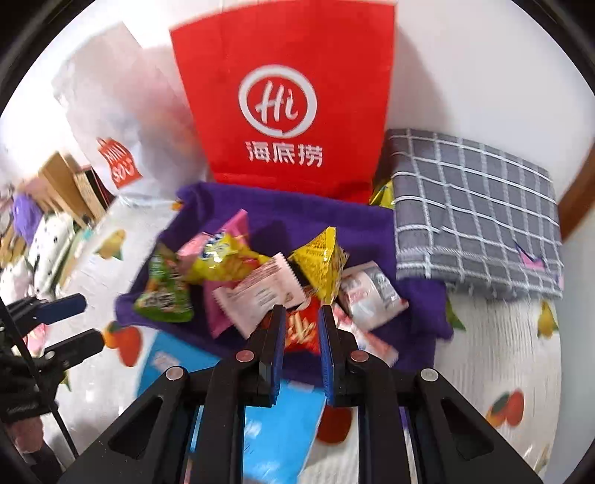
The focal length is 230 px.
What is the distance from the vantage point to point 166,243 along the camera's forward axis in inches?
10.23

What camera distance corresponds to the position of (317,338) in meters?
0.20

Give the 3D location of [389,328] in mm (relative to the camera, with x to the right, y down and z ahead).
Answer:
(89, 77, 214)

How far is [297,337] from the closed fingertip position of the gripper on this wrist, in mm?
73

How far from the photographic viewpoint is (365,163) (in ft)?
0.79

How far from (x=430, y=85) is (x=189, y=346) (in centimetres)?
41.6

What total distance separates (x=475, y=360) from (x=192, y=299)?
332 millimetres

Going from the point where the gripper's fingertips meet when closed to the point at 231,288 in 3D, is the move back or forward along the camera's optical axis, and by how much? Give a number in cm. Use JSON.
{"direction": "forward", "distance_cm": 8.0}

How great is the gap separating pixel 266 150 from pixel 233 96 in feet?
0.26

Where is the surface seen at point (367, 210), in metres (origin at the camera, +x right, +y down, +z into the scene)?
(0.080, -0.053, 0.271)

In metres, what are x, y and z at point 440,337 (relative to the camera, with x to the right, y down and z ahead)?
(0.131, 0.079, 0.177)

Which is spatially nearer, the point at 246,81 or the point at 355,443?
the point at 355,443

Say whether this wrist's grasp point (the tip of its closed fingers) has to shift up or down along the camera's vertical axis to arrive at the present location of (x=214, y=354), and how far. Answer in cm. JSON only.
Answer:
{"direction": "down", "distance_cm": 4.6}

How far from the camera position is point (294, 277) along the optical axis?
222mm

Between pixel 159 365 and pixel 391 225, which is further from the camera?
pixel 391 225

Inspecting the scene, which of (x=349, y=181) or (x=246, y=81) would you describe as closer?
(x=246, y=81)

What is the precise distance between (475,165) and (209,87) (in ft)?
1.22

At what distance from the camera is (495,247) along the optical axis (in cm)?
21.1

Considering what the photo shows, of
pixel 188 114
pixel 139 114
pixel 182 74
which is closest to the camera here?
pixel 182 74

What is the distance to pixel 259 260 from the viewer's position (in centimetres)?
22.4

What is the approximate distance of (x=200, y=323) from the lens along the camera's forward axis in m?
0.21

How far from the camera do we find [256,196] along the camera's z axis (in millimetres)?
299

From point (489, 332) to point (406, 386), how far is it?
0.815 ft

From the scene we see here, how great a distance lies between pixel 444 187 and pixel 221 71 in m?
0.30

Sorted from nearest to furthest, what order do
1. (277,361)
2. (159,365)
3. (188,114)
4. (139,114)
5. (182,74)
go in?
(277,361)
(159,365)
(182,74)
(139,114)
(188,114)

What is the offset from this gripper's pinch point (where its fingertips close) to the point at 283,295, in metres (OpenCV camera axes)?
(-0.019, 0.003, 0.085)

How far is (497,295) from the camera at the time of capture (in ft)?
0.70
